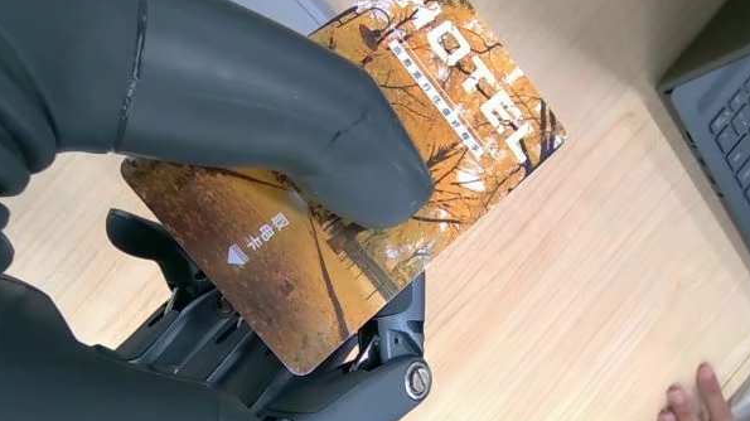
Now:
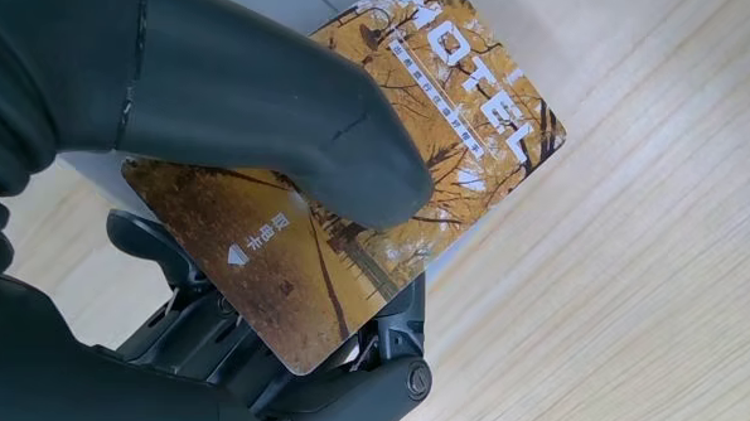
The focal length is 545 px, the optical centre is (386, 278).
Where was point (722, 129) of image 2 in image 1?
[491, 21]
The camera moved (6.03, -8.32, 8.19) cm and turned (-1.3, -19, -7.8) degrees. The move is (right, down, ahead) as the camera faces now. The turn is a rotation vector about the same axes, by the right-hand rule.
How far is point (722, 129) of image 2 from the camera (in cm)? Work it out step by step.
In image 1: (491, 21)
Lens distortion: small
Corrected for the turn = (491, 21) rotated by (1.3, 19, 7.8) degrees = (745, -1)
Parallax in y = -1 - 129 = -130 px
Pixels from centre = -1 - 278 = -279 px
Depth = (focal length × move down - pixels from centre × move ahead) / parallax = (545 × (-8.32) - (-279) × 8.19) / (-130) = (-4534.4 - (-2285.01)) / (-130) = -2249.39 / (-130) = 17.3 cm
